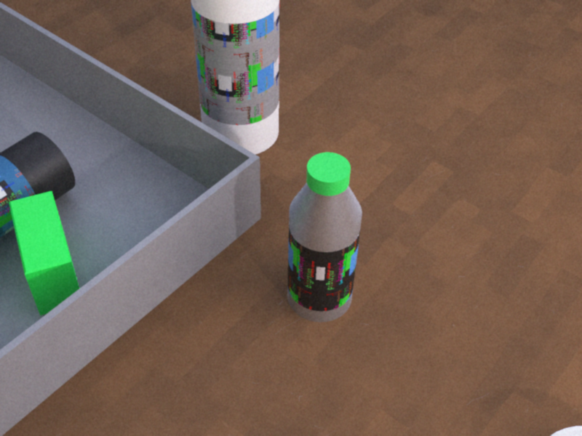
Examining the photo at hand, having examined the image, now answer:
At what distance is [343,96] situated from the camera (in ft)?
2.697

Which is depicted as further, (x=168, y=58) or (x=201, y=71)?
(x=168, y=58)

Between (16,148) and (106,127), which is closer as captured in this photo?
(16,148)

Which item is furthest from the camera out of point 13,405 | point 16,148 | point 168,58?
point 168,58

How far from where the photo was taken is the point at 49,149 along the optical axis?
671 mm

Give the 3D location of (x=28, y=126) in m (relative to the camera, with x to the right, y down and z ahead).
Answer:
(-0.262, -0.092, 0.777)

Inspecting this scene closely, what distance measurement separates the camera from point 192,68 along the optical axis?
0.850 meters

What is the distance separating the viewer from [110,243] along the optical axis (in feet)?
2.214

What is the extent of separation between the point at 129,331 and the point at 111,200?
14.5 cm

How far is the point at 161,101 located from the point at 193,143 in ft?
0.156

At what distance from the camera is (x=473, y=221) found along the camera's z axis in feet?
2.307

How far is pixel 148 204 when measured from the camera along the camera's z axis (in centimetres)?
70.7

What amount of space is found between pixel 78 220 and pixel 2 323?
118 mm

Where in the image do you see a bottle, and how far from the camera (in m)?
[323,240], 0.553 m

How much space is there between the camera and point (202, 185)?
2.377ft

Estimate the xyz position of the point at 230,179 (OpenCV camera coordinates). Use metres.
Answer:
(-0.049, -0.031, 0.628)

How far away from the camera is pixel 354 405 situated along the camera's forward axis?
576 mm

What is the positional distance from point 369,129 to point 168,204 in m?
0.220
